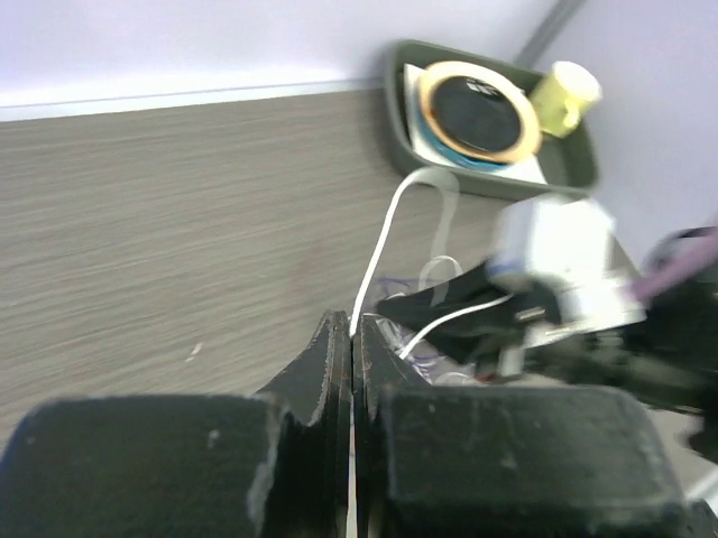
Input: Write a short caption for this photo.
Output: A robot's-eye view of a tabletop with cables, a second robotic arm and a tray of dishes.
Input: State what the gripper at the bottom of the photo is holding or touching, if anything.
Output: The gripper's dark jaws appear to be pinching a white cable.
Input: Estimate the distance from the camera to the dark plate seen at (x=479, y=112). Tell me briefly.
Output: Looks like 65cm.
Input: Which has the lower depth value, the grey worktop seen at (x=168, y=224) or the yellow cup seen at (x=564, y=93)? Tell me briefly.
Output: the grey worktop
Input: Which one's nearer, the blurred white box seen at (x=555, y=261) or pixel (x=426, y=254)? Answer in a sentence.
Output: The blurred white box seen at (x=555, y=261) is closest.
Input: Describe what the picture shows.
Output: Dark gripper jaws reach over a grey-brown tabletop with a white cable between them, while another blurred robotic gripper comes in from the right and a dark green tray with plates and a yellow cup sits at the back.
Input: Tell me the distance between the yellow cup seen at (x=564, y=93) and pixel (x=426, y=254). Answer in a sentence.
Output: My estimate is 34cm.
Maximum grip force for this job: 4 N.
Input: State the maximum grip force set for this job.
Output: The maximum grip force is 4 N.
